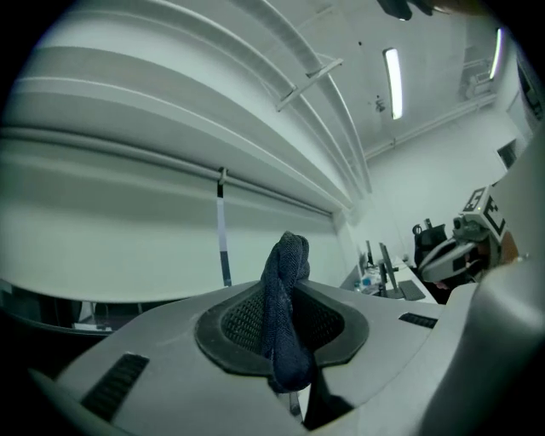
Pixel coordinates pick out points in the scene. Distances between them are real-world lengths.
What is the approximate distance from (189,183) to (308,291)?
27.06 inches

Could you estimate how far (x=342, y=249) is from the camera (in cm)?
181.2

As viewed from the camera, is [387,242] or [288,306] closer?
[288,306]

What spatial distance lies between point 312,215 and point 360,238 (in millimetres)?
1648

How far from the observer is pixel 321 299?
0.073 m

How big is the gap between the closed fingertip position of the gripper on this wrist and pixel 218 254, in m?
0.528

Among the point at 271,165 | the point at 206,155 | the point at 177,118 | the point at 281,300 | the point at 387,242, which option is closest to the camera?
the point at 281,300

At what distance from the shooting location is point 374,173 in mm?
2359

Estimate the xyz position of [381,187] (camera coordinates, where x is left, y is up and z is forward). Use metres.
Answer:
(-2.236, 0.639, 2.258)

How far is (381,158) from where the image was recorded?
229.3cm

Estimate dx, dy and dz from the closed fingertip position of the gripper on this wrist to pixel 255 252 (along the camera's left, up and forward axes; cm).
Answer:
(12.4, -14.2, 59.1)

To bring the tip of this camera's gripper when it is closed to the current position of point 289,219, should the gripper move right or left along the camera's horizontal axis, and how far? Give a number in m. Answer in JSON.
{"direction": "right", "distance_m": 0.104}

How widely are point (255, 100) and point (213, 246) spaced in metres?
0.923

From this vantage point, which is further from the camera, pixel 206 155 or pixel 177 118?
pixel 206 155

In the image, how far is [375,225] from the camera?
2.233m

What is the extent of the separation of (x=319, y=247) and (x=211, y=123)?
1.365 meters

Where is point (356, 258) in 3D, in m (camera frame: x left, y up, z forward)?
(-1.191, -0.604, 1.681)

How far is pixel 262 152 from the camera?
2.414ft

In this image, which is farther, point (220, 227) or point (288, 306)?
point (220, 227)

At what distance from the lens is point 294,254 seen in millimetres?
99

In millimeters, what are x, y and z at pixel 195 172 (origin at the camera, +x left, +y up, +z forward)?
(417, 236, 585)

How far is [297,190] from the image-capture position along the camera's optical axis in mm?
1106

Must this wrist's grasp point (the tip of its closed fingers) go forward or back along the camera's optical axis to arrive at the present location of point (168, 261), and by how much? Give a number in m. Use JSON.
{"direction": "forward", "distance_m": 0.276}

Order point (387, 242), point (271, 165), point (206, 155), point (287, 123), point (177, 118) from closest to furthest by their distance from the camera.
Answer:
point (177, 118) → point (206, 155) → point (271, 165) → point (287, 123) → point (387, 242)

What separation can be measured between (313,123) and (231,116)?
527 millimetres

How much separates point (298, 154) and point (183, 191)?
0.868 meters

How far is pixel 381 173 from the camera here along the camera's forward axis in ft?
7.433
